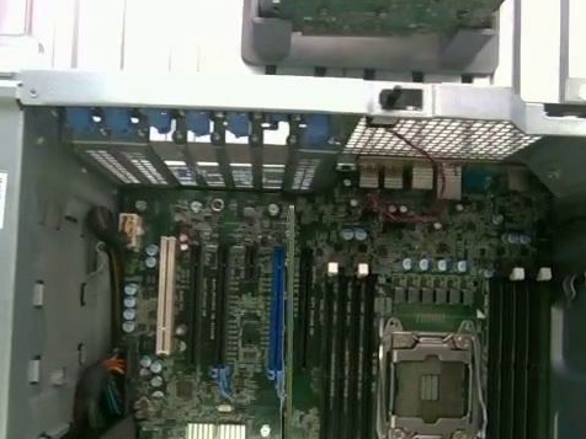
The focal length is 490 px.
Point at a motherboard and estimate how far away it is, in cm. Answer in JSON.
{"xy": [361, 320], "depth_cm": 36.2}
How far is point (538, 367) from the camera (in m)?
0.361
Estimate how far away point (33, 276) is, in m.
0.241
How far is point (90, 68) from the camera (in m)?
0.389
